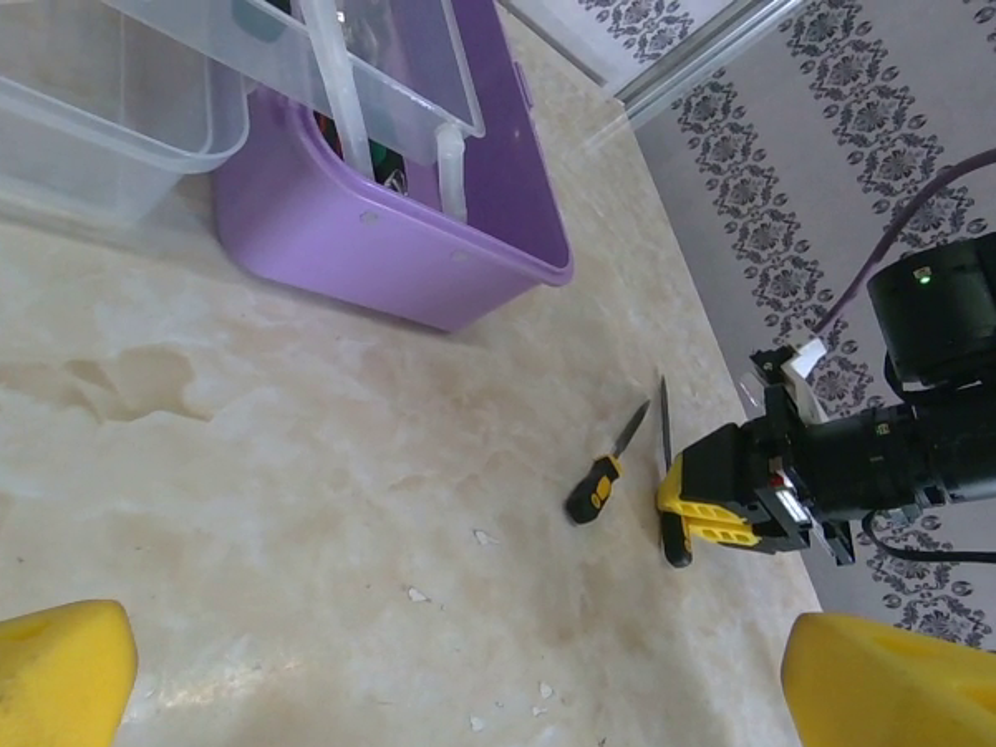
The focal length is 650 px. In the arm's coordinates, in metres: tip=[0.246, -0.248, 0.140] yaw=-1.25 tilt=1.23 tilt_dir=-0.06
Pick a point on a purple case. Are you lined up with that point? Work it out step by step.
Purple case: at (416, 249)
Going straight down, the gripper lands at: (105, 731)
Offset right in the image ≈ 0.043 m
Offset up in the image ≈ 0.169 m
Image right, in the arm's axes = (cos(yaw), sin(yaw)) = (cos(-1.25), sin(-1.25)) = (0.315, -0.949)
Image up, in the arm's axes = (-sin(yaw), cos(yaw)) = (0.949, 0.315)
Move = offset right × image right + offset up × image up = 0.043 × (0.315, -0.949) + 0.169 × (0.949, 0.315) = (0.174, 0.012) m
Target = tip + move = (0.246, -0.248) + (0.174, 0.012) = (0.420, -0.236) m
Length of the move = √(0.174² + 0.012²) = 0.174 m
Lined up (within 0.02 m)? 0.174 ≥ 0.02, so no
